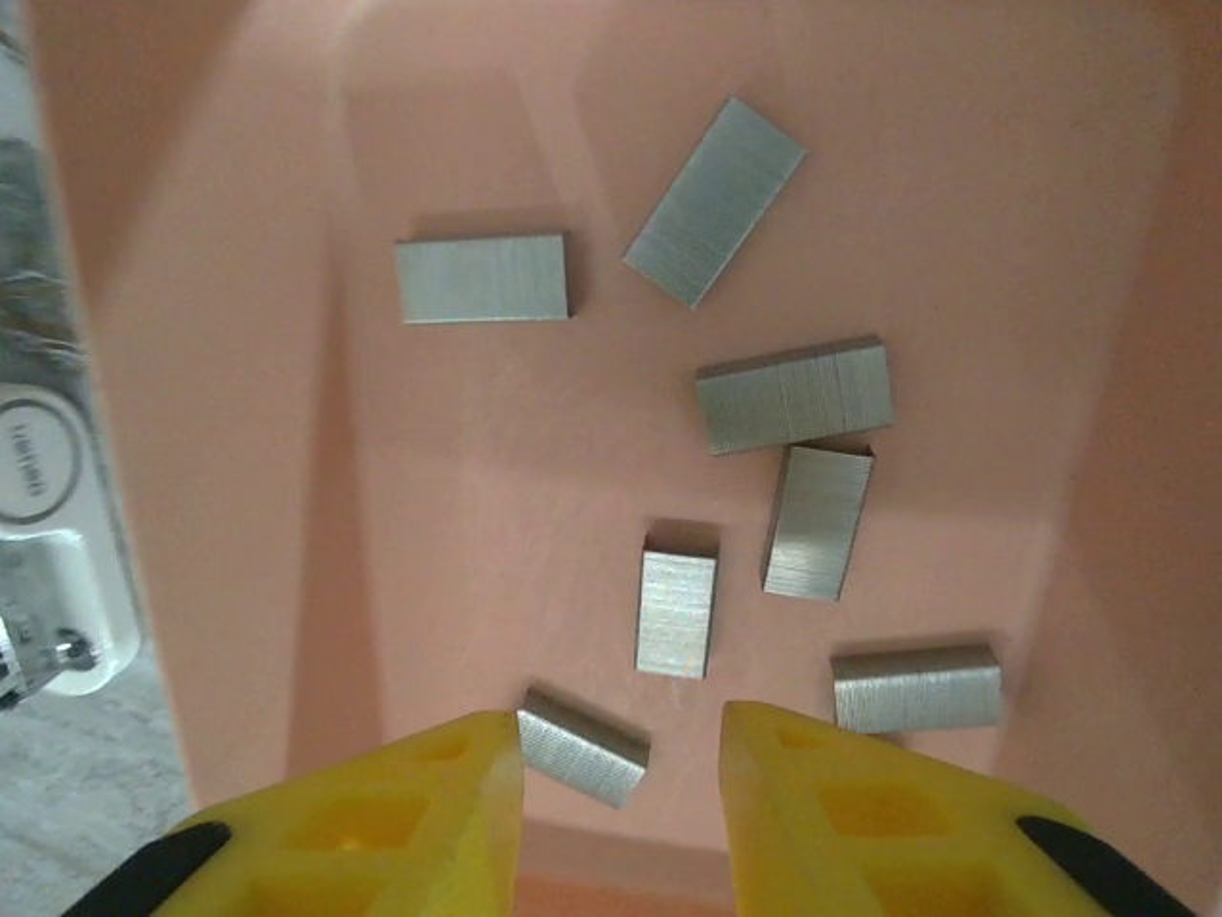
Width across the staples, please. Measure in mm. About 14mm across.
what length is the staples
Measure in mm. Best guess, 27mm.
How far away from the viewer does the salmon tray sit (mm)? About 101mm.
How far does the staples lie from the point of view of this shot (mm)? The depth is 108mm.
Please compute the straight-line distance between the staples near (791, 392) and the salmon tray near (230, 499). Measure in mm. That's roughly 80mm.
